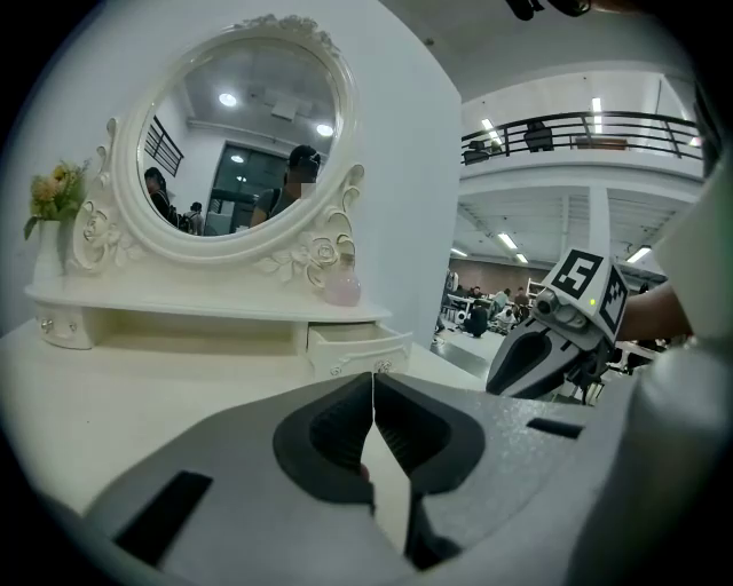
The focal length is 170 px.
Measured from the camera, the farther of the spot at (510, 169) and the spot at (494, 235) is the spot at (494, 235).
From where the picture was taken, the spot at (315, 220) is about 347 mm away.
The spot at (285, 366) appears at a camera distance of 247 mm.
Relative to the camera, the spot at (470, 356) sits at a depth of 2245 mm.
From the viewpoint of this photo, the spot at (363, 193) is 433 mm away.
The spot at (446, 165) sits 606 mm from the camera.
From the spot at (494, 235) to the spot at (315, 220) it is 4363 mm.
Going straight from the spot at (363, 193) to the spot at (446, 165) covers 465 mm.
